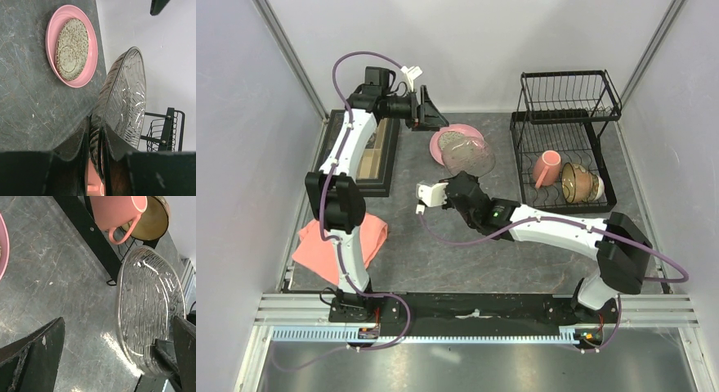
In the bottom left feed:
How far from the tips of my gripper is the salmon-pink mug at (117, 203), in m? 0.343m
